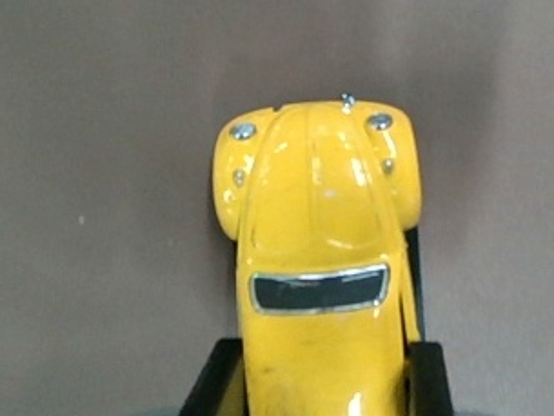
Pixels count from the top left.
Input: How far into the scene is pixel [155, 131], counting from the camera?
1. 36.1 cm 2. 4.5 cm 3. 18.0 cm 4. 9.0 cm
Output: 3
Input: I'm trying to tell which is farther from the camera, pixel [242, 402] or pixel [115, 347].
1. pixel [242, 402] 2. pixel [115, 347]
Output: 2
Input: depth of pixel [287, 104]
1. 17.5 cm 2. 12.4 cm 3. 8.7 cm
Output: 1
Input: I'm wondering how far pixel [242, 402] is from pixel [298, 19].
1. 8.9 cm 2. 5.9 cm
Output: 1
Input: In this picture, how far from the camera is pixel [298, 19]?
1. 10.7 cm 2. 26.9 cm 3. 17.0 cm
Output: 3
